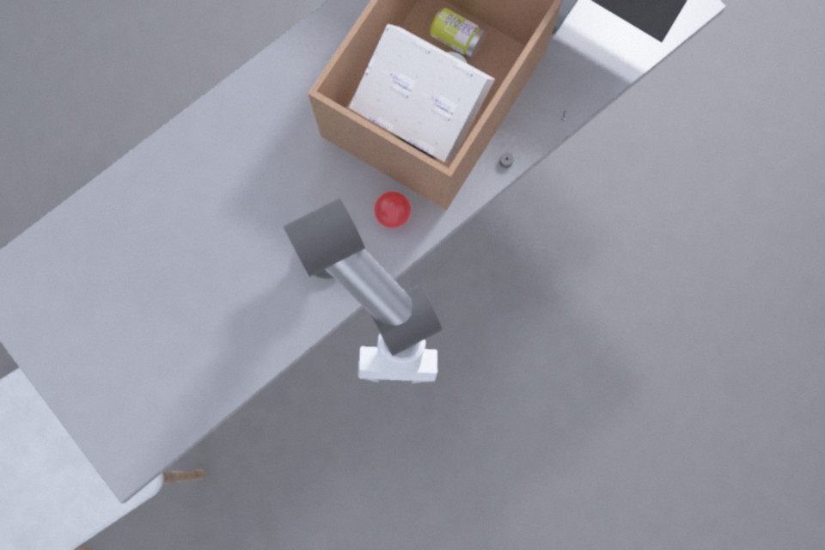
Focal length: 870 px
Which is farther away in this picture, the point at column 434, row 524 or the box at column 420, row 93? The point at column 434, row 524, it's more distant.
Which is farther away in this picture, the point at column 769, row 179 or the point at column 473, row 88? The point at column 769, row 179, it's more distant.
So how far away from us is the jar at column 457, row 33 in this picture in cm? The depth is 176 cm.
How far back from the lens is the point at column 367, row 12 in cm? It's about 160 cm away.
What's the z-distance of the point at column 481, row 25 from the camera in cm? The camera is 183 cm from the point at column 481, row 25.
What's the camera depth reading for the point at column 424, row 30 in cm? Estimated at 183 cm.
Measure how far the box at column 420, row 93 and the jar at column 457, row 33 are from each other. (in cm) I get 25 cm.
